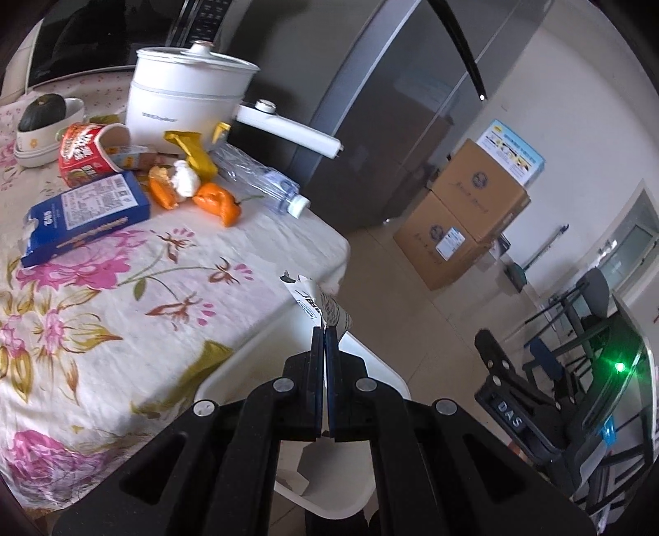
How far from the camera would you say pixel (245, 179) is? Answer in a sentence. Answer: I'd say 13 in.
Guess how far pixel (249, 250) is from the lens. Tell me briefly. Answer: Roughly 12 in.
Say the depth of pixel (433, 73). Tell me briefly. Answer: About 17 in.
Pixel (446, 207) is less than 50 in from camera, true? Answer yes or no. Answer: yes
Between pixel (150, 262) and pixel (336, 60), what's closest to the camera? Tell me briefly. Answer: Pixel (150, 262), by the look of it.
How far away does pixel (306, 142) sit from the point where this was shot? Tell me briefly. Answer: Roughly 16 in from the viewpoint.
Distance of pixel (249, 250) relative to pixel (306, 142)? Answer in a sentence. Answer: My estimate is 10 in.
